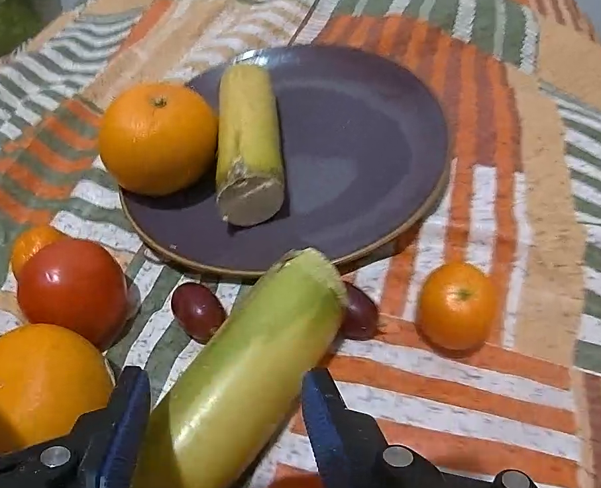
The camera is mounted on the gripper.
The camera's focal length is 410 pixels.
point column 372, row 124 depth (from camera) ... 234 mm
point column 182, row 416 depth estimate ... 112 mm
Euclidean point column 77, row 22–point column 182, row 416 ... 497 mm
